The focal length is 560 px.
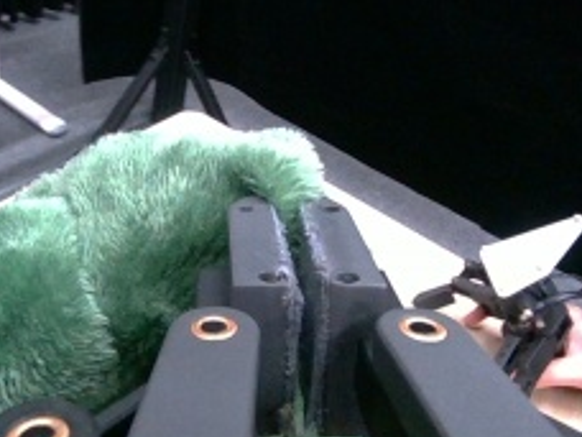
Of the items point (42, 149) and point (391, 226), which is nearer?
point (391, 226)

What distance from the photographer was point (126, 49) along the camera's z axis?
5.552 ft

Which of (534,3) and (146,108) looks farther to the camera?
(146,108)

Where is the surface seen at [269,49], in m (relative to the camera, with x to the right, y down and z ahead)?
(-0.067, -0.497, 1.624)

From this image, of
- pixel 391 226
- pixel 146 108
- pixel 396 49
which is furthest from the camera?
pixel 146 108

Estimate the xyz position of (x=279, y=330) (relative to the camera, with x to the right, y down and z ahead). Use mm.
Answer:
(-2, 16, 81)

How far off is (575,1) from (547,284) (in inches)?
36.70

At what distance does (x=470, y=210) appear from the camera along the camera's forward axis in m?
1.525

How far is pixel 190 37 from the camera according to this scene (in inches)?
65.85

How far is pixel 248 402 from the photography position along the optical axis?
2.30 inches

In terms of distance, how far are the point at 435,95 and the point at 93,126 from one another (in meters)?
1.089

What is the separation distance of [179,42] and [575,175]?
113.1cm

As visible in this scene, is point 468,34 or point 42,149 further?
point 42,149

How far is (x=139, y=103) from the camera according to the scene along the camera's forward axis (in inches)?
74.65

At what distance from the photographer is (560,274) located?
0.492 m

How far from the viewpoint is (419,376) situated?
6.4 cm

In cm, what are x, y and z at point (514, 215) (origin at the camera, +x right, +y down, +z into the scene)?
(55.9, -0.8, 146.3)

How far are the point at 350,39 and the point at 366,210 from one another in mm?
910

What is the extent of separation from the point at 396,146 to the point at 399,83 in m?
0.180

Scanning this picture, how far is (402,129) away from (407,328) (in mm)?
1493

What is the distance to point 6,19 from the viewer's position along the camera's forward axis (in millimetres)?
2155

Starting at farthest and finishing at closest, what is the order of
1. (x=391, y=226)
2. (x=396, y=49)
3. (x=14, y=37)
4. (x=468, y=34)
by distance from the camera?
(x=14, y=37)
(x=396, y=49)
(x=468, y=34)
(x=391, y=226)

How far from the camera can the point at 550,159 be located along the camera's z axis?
1.352 metres
